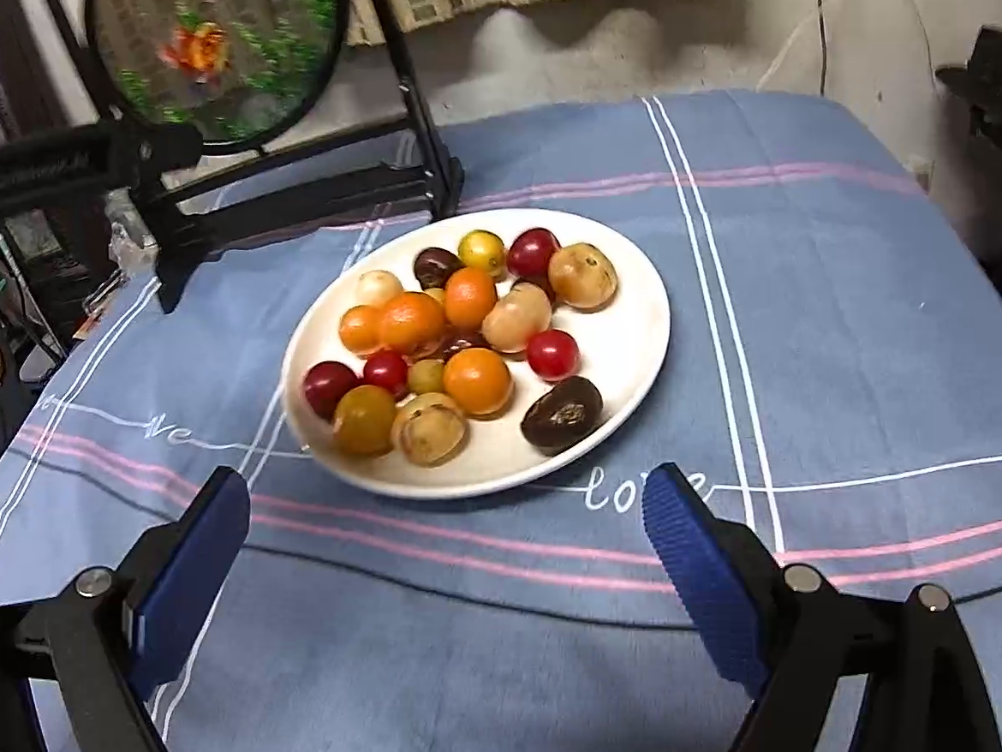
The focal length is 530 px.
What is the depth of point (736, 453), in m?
0.238
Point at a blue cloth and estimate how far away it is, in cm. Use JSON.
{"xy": [463, 689], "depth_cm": 20.0}
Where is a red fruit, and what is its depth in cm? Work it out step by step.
Position in the image: (330, 380)
Edges: (310, 407), (342, 364)
Size in the image = √((342 − 310)² + (407 − 364)²) = 54 px
True size ≈ 3.4 cm
Depth = focal length × true size / size in the image = 530 × 3.4 / 54 = 33.4 cm
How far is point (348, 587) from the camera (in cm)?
25.5
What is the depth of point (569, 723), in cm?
17.5
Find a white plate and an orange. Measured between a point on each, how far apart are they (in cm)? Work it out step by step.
White plate: at (625, 337), depth ≈ 31.1 cm
Orange: at (478, 380), depth ≈ 29.3 cm
Offset in the image plane ≈ 9.5 cm
Depth offset = 31.1 − 29.3 = 1.8 cm
Total distance = √(offset in the image plane² + depth offset²) = √(9.5² + 1.8²) = 9.7 cm
